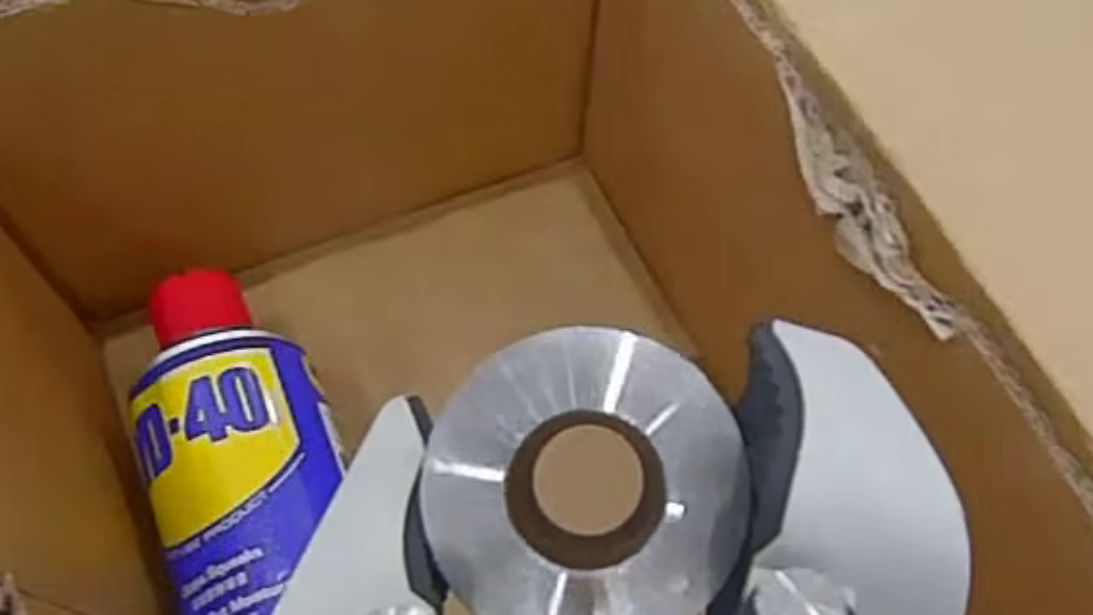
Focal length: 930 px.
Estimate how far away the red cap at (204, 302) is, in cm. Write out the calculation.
Physical size ≈ 3.1 cm
Endpoints: (150, 315), (242, 293)
Apparent size = √((242 - 150)² + (315 - 293)²) = 95 px
Distance = focal length × physical size / apparent size = 930 × 3.1 / 95 = 30.3 cm
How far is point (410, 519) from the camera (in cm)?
10.4
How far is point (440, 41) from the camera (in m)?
0.317
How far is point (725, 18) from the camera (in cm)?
26.6
